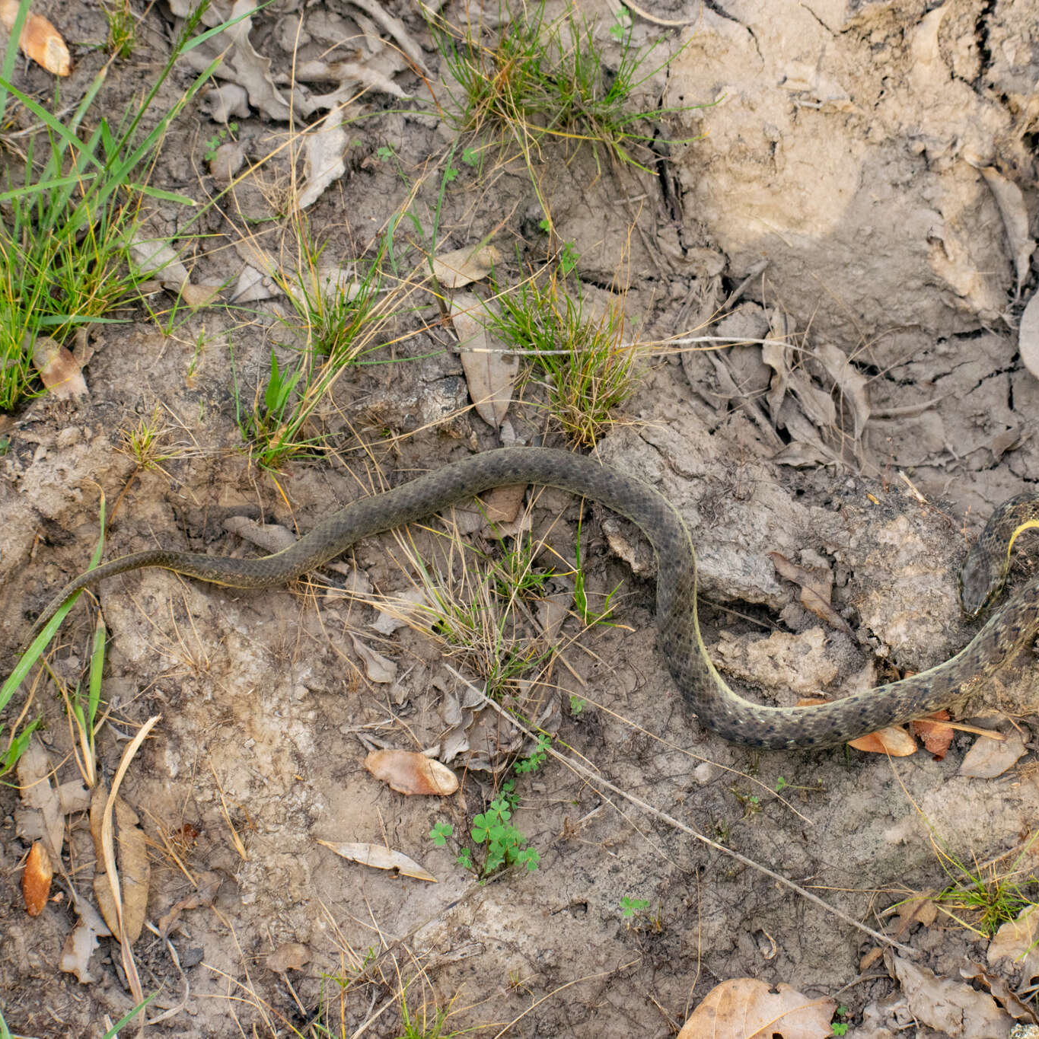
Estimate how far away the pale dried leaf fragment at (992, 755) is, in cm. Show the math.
Edge pixels: (958, 773), (1026, 751)
Actual size: about 30.0 cm
Size in the image = sqrt((1026 - 958)^2 + (773 - 751)^2) = 71 px
Focal length: about 900 px
Depth = focal length * actual size / size in the image = 900 * 30.0 / 71 = 380.3 cm
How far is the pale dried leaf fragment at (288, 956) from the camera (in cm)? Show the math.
Edge pixels: (264, 962), (310, 951)
Actual size: about 17.8 cm
Size in the image = sqrt((310 - 264)^2 + (962 - 951)^2) = 47 px
Depth = focal length * actual size / size in the image = 900 * 17.8 / 47 = 340.9 cm
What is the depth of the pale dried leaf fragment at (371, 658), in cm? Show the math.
Edge pixels: (351, 639), (397, 671)
Actual size: about 23.3 cm
Size in the image = sqrt((397 - 351)^2 + (671 - 639)^2) = 56 px
Depth = focal length * actual size / size in the image = 900 * 23.3 / 56 = 374.5 cm
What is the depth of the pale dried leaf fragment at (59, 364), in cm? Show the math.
Edge pixels: (45, 336), (73, 400)
Actual size: about 27.8 cm
Size in the image = sqrt((73 - 45)^2 + (400 - 336)^2) = 70 px
Depth = focal length * actual size / size in the image = 900 * 27.8 / 70 = 357.4 cm
